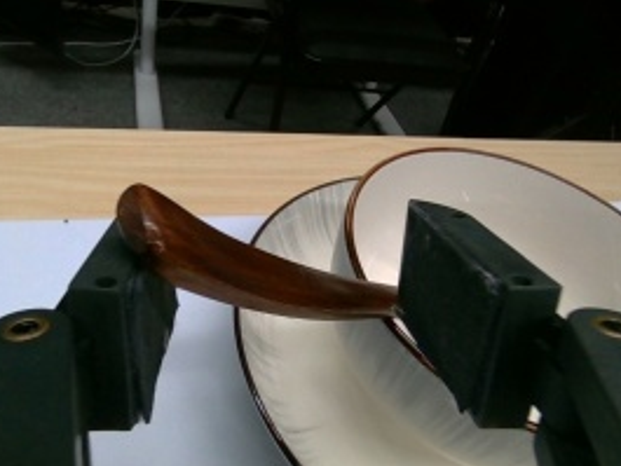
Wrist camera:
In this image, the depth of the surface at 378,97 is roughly 166.6 cm.
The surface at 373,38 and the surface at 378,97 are 63.3 cm apart.
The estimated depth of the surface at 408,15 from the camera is 117.4 cm.
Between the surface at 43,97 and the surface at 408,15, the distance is 99.0 cm.
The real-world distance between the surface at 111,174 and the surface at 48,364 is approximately 24.5 cm.
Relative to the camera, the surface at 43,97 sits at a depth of 135.9 cm.
